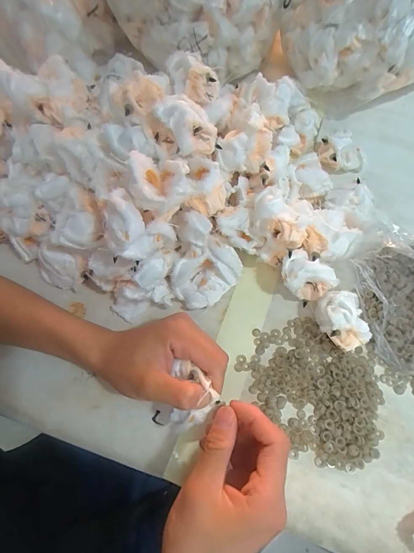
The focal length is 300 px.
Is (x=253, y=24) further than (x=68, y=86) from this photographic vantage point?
Yes

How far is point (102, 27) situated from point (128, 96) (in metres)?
0.29

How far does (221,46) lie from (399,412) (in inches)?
18.99

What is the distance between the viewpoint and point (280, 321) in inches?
13.25

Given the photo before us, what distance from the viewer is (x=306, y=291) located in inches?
13.03

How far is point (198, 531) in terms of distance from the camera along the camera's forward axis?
0.20 m

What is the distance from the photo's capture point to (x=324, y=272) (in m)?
0.31

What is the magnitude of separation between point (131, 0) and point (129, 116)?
0.785ft

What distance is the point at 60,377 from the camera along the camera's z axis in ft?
1.02

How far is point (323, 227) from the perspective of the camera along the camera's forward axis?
322mm

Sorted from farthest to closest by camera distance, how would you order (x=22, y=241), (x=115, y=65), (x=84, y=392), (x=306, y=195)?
1. (x=115, y=65)
2. (x=306, y=195)
3. (x=22, y=241)
4. (x=84, y=392)

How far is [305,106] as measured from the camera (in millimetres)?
406

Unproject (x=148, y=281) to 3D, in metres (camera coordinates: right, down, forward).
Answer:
(-0.061, 0.005, 0.315)

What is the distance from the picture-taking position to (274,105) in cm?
33.9

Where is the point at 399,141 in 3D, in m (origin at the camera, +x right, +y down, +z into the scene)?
(0.274, -0.192, 0.431)

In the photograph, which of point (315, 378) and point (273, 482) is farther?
point (315, 378)

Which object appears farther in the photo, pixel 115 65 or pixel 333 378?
pixel 115 65

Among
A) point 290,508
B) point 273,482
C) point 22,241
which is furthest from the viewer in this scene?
point 22,241

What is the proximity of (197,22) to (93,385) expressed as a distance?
0.45 metres

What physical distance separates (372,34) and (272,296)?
1.105 ft

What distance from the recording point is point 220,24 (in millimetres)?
377

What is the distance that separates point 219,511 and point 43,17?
0.57 meters

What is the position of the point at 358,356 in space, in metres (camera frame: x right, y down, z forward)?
(0.160, 0.084, 0.319)
